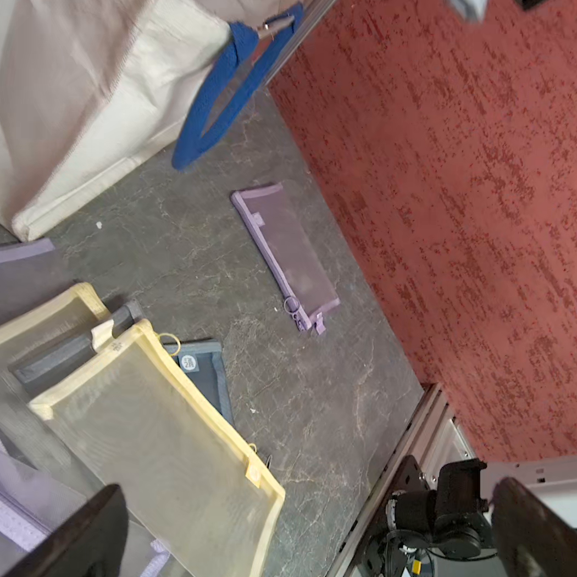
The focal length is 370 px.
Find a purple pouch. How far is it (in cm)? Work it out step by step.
Pixel: (265, 206)
Opposite edges: (255, 188), (324, 328)
Apparent span = sqrt((324 - 255)^2 + (328 - 188)^2) = 156 px
Actual span ≈ 23.0 cm
Distance = focal length * actual span / apparent span = 370 * 23.0 / 156 = 54.6 cm
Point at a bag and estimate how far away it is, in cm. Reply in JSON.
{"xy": [34, 71], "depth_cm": 24.6}
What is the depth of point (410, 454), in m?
0.611
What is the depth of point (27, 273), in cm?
31.3
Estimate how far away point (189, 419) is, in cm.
35.1
